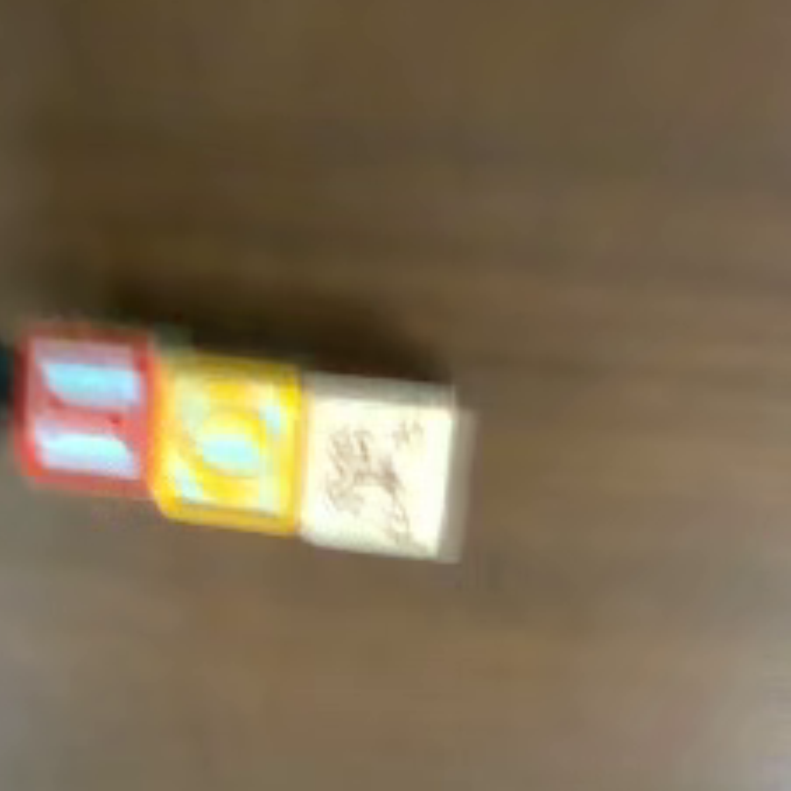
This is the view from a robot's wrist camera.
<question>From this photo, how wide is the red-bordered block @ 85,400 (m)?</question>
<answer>0.029</answer>
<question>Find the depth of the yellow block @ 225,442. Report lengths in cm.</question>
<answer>23.1</answer>
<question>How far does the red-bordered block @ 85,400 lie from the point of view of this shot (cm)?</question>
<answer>23.4</answer>
